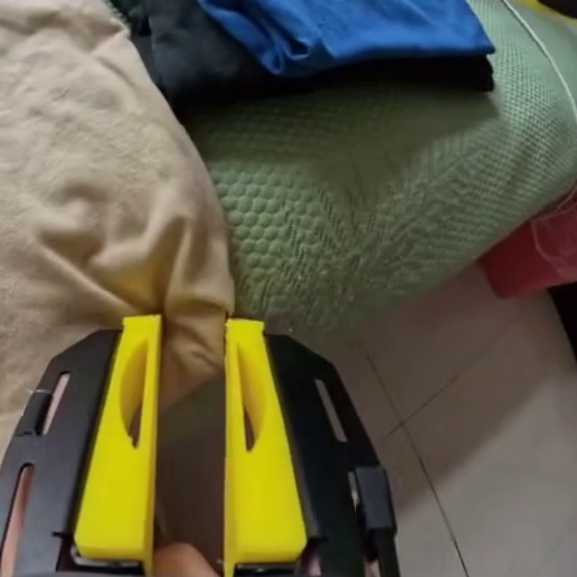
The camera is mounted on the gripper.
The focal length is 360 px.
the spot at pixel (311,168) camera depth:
189mm
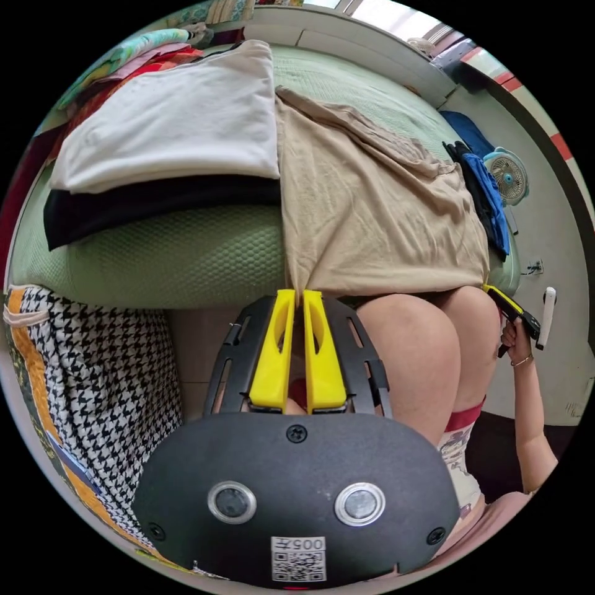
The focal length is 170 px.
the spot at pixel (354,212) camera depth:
208mm
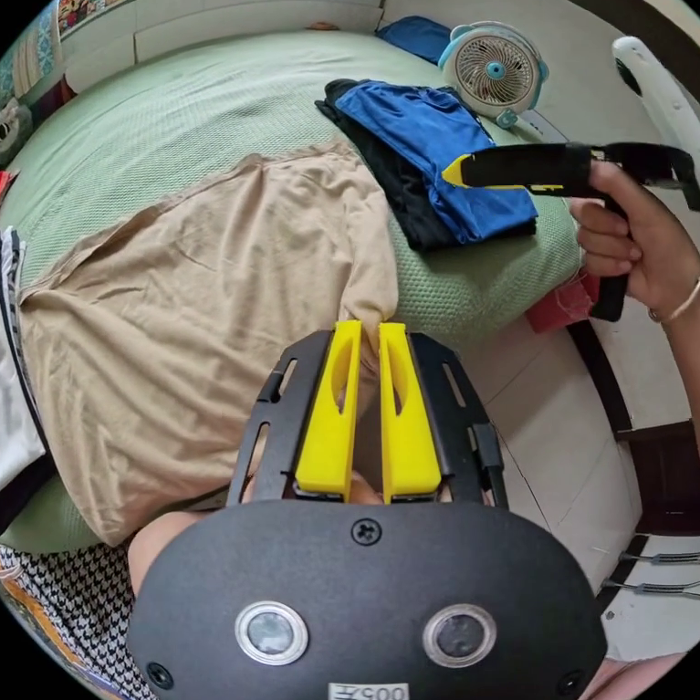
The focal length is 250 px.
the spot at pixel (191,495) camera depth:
229mm
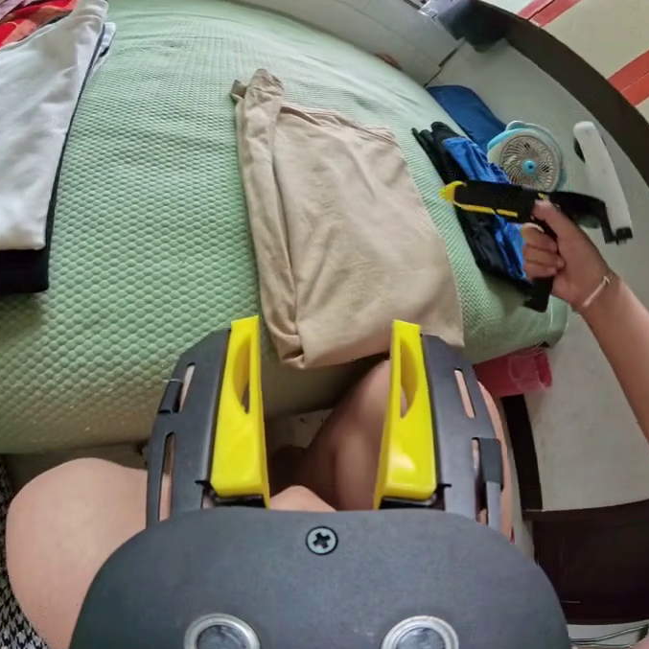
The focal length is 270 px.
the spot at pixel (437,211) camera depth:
406mm
